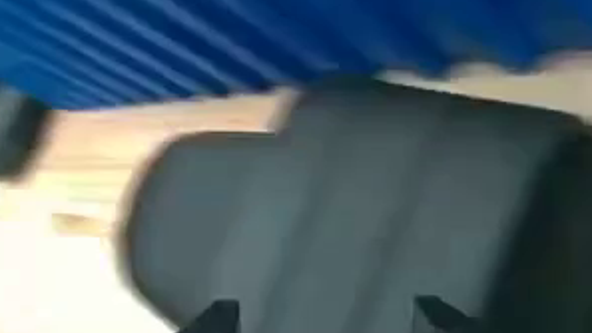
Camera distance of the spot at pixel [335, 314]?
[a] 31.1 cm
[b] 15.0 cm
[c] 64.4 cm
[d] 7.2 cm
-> [b]
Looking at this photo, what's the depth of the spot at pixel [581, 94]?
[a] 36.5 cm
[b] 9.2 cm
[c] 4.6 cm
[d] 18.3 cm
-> [d]
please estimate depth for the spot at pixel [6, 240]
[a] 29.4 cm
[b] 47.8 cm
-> [b]
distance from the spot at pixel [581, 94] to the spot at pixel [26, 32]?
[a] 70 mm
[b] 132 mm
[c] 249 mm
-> [c]
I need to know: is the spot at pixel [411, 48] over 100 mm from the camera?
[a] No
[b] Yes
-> [b]
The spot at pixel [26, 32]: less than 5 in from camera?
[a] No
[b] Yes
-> [a]
